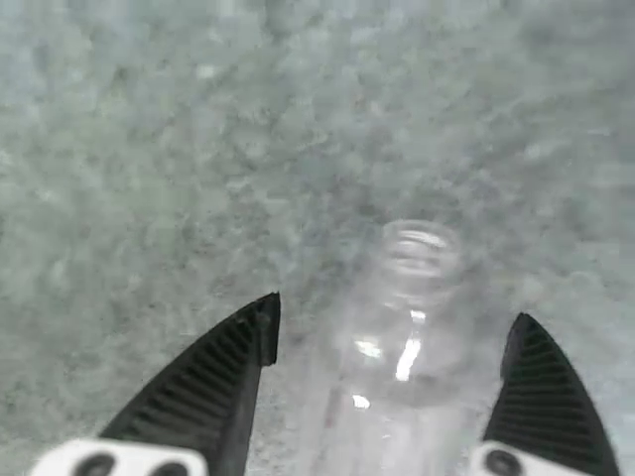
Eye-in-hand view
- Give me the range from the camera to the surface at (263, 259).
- Around 12.3 cm.
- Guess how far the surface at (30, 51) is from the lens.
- Around 10.0 cm.
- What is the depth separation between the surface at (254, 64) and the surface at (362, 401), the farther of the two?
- Around 4.2 cm.
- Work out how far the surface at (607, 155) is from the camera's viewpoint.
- Around 11.2 cm.
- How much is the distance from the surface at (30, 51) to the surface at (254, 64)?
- Around 5.0 cm.
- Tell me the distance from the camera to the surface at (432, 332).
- Around 13.3 cm.
